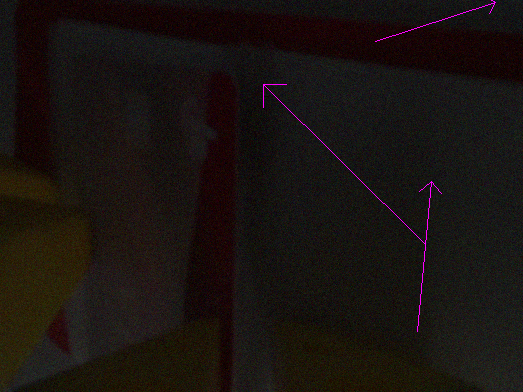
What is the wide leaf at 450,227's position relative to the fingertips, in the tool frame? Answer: right by 1.2 in, up by 1.1 in and back by 0.2 in
